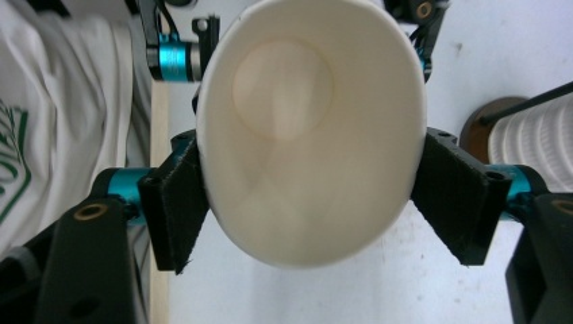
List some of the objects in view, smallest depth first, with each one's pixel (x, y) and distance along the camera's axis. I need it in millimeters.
1. brown wooden disc: [473, 138], 246 mm
2. white cloth: [66, 85], 249 mm

